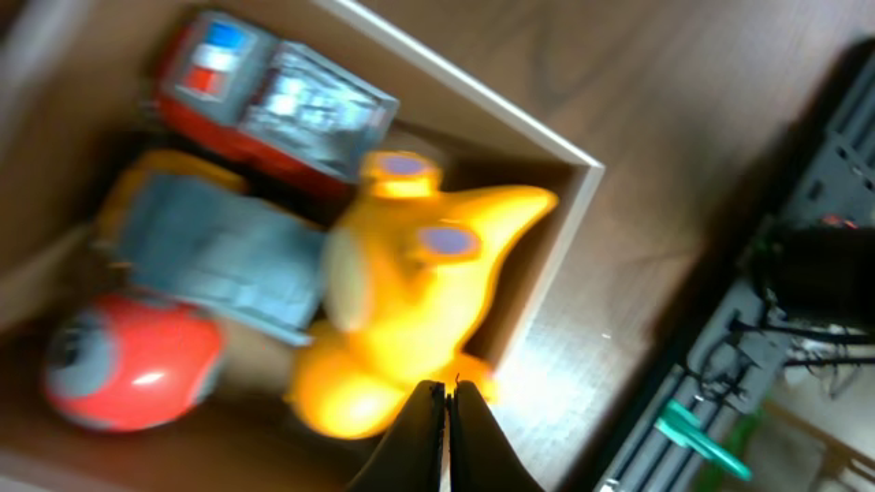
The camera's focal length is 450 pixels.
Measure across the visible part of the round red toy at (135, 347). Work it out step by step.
Actual size ≈ 5.4 cm
Edge pixels: (121, 430), (145, 297)
Size in pixels = sqrt((145 - 121)^2 + (430 - 297)^2) = 135 px
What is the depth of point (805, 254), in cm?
27.3
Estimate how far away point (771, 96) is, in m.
0.330
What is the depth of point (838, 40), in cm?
34.4
